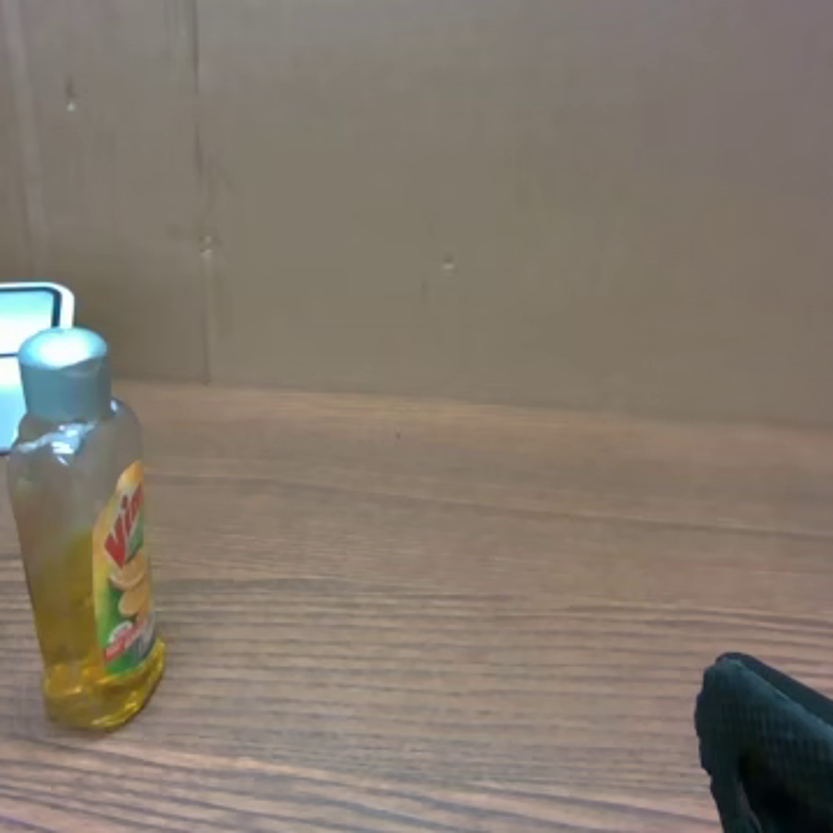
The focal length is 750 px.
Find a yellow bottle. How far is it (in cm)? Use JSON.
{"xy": [77, 450], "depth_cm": 27.0}
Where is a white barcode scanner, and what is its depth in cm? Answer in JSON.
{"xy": [1, 313], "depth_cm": 54.7}
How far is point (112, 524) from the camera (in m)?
0.285
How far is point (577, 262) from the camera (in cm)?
57.3
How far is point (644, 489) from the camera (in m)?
0.511
